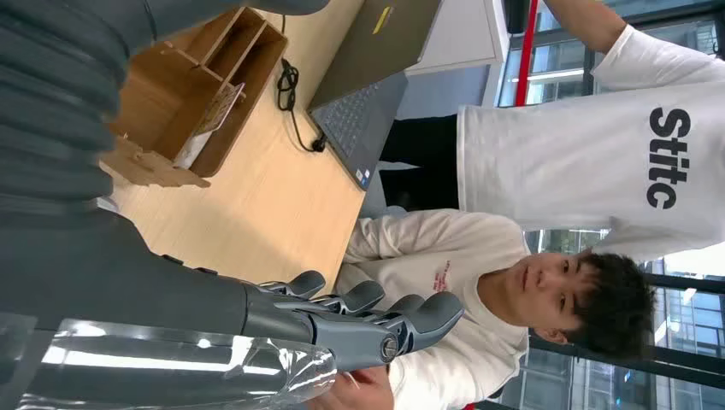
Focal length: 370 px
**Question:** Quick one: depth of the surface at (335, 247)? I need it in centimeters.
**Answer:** 63.5 centimeters

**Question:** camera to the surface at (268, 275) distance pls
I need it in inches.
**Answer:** 20.4 inches

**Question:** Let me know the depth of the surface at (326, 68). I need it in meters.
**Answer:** 0.618 meters

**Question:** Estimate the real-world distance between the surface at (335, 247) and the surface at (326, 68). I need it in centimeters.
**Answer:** 30.3 centimeters

